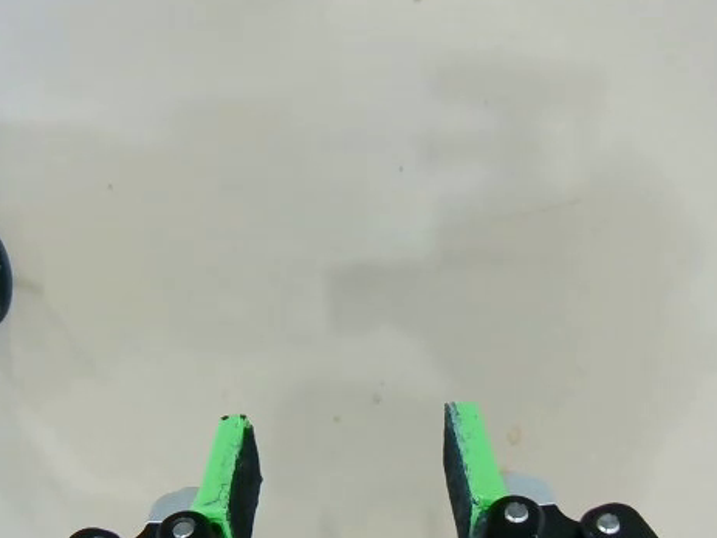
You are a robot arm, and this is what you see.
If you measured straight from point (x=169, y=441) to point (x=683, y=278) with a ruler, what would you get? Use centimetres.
around 31.3 cm
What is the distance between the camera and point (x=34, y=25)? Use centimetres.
around 29.3 cm
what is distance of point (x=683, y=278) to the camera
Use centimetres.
around 25.7 cm
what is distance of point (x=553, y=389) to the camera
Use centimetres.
around 27.9 cm
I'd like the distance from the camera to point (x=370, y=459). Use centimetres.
around 30.5 cm
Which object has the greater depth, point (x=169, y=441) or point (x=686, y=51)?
point (x=169, y=441)
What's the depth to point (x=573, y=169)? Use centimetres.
around 25.8 cm
